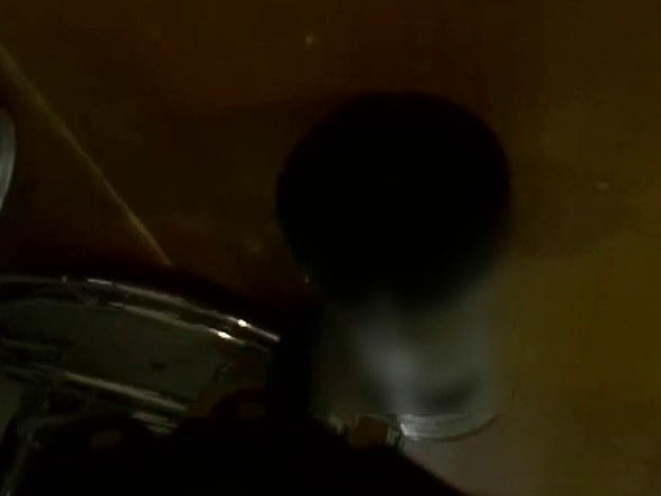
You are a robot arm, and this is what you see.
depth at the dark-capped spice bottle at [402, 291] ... 152 millimetres
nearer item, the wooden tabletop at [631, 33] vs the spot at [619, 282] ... the wooden tabletop at [631, 33]
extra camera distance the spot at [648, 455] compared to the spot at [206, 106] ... 125 millimetres
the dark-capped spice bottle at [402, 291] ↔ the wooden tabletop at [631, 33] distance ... 61 millimetres
